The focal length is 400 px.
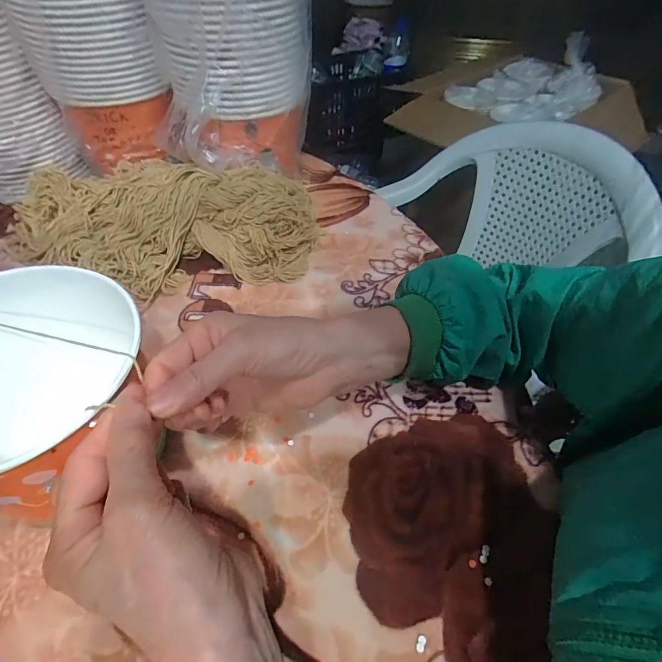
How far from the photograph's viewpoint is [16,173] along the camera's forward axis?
0.565 meters

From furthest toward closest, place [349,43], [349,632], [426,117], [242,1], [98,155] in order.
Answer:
[349,43]
[426,117]
[98,155]
[242,1]
[349,632]

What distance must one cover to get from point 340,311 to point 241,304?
114 mm

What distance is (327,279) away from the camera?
1.606 feet

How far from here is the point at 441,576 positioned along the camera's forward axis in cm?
28.7

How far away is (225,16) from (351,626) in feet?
1.773

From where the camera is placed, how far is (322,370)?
26.8 cm

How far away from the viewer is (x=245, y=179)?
0.465 m

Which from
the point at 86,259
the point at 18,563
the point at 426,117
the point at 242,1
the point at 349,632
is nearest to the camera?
the point at 349,632

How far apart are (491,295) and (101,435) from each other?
305 mm

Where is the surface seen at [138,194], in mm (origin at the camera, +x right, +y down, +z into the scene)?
(-222, -157, 465)

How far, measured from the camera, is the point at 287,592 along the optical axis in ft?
0.915

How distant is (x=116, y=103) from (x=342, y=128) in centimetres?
128.2

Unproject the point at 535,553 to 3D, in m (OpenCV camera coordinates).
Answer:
(0.148, 0.162, 0.292)

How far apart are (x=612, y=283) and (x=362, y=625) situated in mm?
293

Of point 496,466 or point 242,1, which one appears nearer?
point 496,466

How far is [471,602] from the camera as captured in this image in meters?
0.276

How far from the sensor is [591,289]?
30.5 cm

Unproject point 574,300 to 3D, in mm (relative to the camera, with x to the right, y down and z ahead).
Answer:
(189, -24, 313)

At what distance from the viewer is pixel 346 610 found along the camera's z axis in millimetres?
273

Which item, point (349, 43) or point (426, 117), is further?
point (349, 43)

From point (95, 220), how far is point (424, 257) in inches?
15.72

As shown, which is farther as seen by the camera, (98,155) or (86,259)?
(98,155)
